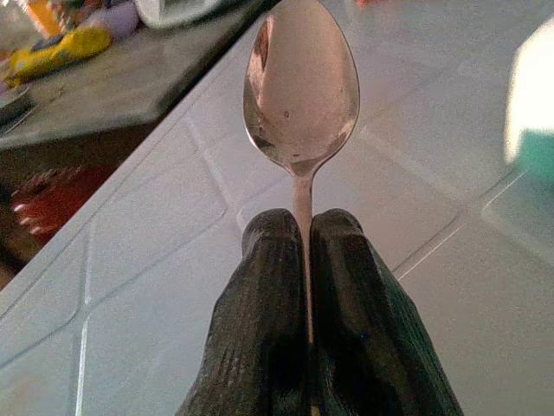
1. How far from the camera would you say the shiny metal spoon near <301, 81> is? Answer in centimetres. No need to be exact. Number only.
12
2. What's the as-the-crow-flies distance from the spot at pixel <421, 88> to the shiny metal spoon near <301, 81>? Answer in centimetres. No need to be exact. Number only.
18
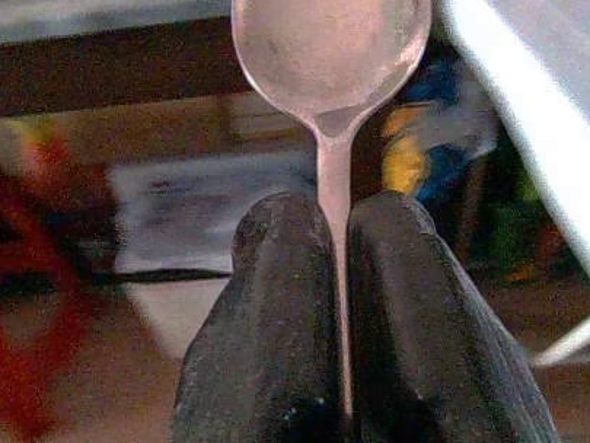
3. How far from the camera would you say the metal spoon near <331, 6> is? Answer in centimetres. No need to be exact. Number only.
12
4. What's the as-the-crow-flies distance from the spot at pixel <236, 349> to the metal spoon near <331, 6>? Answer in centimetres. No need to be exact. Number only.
8
